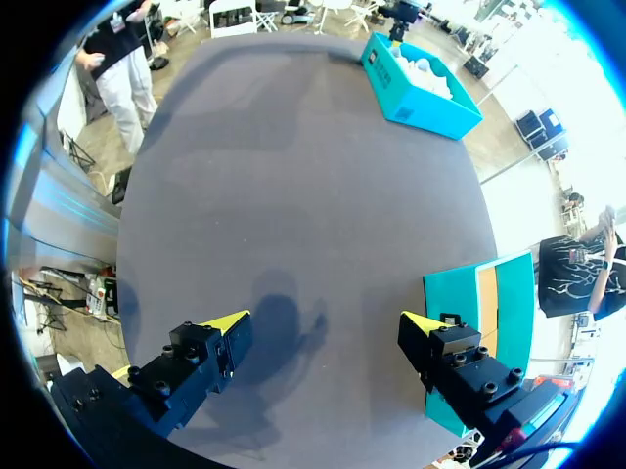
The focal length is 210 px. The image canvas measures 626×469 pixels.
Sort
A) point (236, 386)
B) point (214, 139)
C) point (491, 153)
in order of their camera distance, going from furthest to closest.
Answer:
1. point (491, 153)
2. point (214, 139)
3. point (236, 386)

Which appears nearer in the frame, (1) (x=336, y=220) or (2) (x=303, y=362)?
(2) (x=303, y=362)

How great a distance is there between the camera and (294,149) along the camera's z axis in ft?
1.278

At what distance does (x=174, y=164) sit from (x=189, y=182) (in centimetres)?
6.9

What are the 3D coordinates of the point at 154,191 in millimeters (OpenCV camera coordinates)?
(-354, -99, 303)

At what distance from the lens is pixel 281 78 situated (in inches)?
17.05

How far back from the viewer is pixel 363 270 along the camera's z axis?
0.367 metres

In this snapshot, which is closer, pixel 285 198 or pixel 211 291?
pixel 211 291

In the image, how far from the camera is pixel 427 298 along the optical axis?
376mm

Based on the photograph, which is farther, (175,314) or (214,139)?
(214,139)

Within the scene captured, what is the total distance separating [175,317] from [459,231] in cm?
64.6

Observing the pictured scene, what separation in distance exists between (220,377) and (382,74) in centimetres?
67.2

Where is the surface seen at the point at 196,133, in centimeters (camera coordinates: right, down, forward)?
(-29.4, -24.1, 34.8)

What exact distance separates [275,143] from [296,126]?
0.068 meters

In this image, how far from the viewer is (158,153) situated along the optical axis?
318 millimetres

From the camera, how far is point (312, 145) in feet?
1.315

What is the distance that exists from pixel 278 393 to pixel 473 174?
780mm

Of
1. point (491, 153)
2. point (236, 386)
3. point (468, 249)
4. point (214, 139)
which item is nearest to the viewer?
point (236, 386)

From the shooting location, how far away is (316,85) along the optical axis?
45.0 centimetres

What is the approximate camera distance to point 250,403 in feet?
0.877

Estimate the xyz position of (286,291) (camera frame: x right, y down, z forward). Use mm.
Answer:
(-67, 85, 330)

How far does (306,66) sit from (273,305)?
660 millimetres

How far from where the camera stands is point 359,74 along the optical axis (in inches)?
19.91
